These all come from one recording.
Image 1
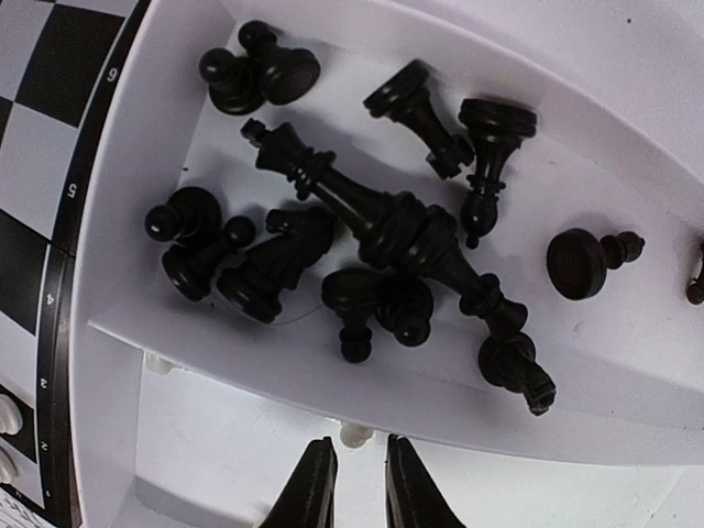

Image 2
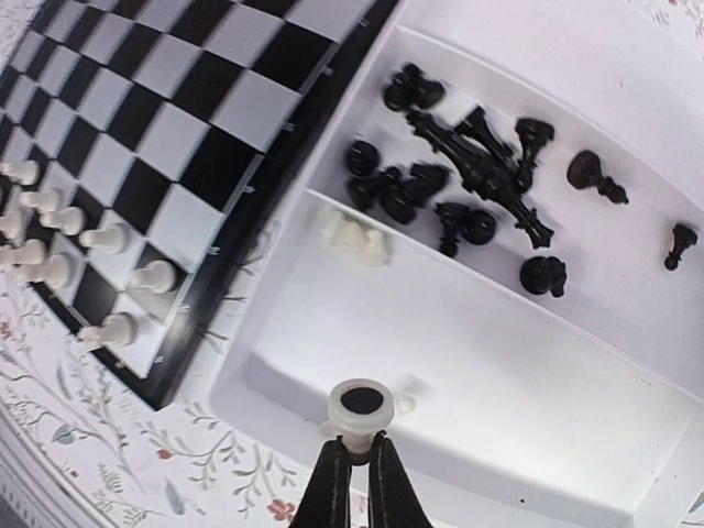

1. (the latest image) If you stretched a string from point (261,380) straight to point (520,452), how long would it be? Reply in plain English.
138 millimetres or so.
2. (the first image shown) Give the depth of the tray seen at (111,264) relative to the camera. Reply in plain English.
Maybe 72 millimetres.
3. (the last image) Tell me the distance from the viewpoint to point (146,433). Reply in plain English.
I'd say 185 millimetres.
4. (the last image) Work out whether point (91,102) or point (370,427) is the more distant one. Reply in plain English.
Probably point (91,102).
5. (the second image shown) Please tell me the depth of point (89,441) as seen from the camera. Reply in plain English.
Maybe 190 millimetres.
